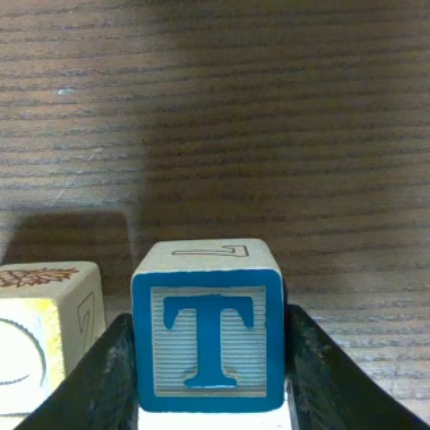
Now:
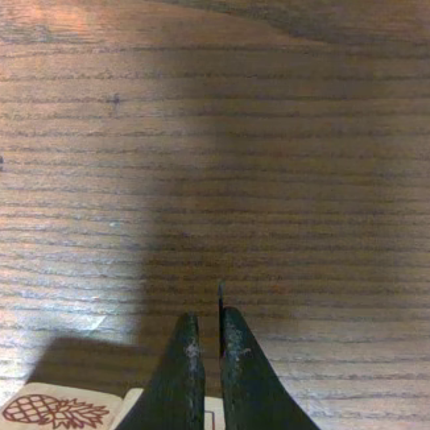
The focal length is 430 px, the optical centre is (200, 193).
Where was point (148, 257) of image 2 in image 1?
[101, 124]
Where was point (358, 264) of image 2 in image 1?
[327, 112]
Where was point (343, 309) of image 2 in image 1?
[314, 162]
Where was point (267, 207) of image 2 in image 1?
[225, 58]
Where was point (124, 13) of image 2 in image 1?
out of view
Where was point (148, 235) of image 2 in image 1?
[99, 100]
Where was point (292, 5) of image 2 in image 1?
out of view
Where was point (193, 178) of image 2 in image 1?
[142, 33]
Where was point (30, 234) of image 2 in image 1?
out of view
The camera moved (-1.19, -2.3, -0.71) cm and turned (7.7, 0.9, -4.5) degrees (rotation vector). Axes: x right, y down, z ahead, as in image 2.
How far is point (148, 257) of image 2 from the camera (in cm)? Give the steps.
In image 1: (101, 124)
Lens distortion: small
With the camera's turn undone = (101, 124) rotated by (-7.7, -0.9, 4.5) degrees = (99, 174)
Parallax in y = 174 − 257 = -83 px
Pixels from centre = 174 − 193 = -19 px
Depth = (focal length × move down − pixels from centre × move ahead) / parallax = (430 × (-2.3) − (-19) × (-0.71)) / (-83) = (-989 − 13.49) / (-83) = -1002.49 / (-83) = 12.1 cm
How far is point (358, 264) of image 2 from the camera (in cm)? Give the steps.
In image 1: (327, 112)
Lens distortion: small
With the camera's turn undone = (327, 112) rotated by (-7.7, -0.9, 4.5) degrees = (322, 181)
Parallax in y = 181 − 264 = -83 px
Pixels from centre = 181 − 193 = -12 px
Depth = (focal length × move down − pixels from centre × move ahead) / parallax = (430 × (-2.3) − (-12) × (-0.71)) / (-83) = (-989 − 8.52) / (-83) = -997.52 / (-83) = 12.0 cm
